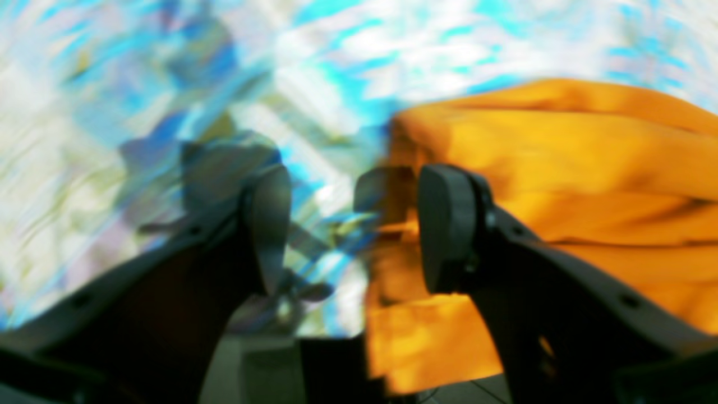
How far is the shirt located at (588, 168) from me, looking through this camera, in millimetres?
It's roughly 141 mm from the lens.
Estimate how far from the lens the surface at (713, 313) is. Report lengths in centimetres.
Around 17.8 cm.
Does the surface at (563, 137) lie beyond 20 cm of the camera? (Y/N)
N.
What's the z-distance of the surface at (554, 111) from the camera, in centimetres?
Roughly 14.3 cm from the viewpoint.
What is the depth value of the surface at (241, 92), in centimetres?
13.3 cm from the camera.
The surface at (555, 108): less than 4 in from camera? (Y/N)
N.
